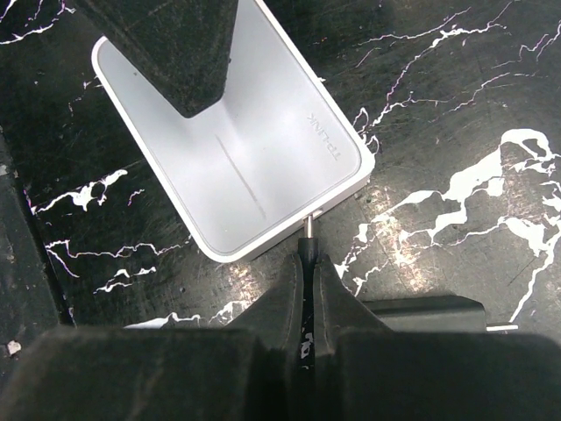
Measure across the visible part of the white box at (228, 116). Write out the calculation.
True size ≈ 6.8 cm
Endpoints: (150, 165), (309, 66)
Apparent size = √((309 - 150)² + (165 - 66)²) = 187 px
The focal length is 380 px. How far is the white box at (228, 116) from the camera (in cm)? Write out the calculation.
Depth = focal length · true size / apparent size = 380 · 6.8 / 187 = 13.8 cm
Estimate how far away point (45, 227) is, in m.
0.163
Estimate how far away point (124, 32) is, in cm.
8.0
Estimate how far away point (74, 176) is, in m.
0.165
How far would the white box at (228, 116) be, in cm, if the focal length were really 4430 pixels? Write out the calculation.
Depth = focal length · true size / apparent size = 4430 · 6.8 / 187 = 161.1 cm
